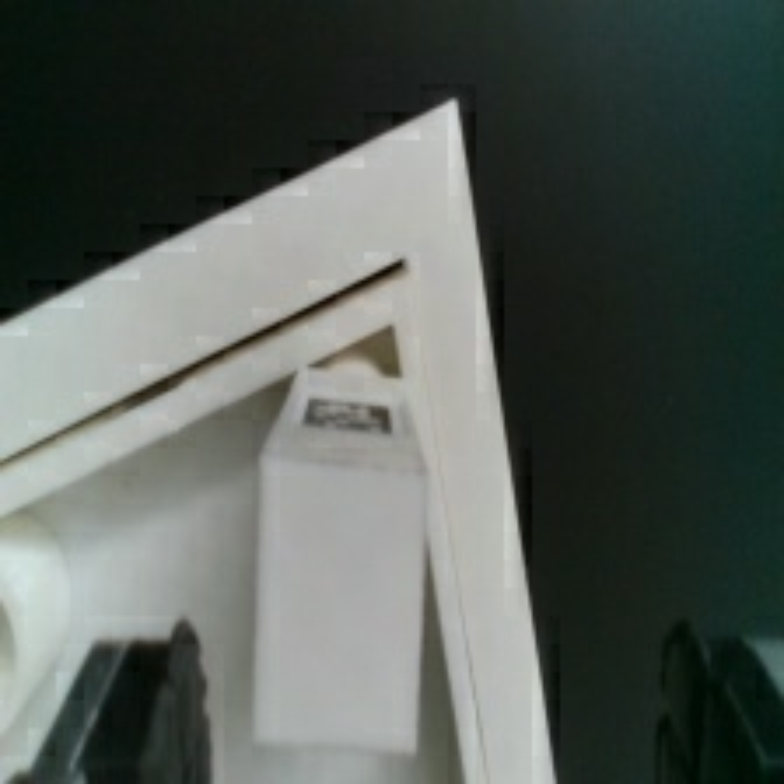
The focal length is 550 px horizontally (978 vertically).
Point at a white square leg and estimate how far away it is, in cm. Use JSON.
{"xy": [341, 561], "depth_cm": 9.8}
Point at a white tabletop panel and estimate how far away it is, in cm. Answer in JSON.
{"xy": [141, 474], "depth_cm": 18.5}
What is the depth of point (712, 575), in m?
0.20
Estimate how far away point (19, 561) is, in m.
0.17
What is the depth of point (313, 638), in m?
0.10
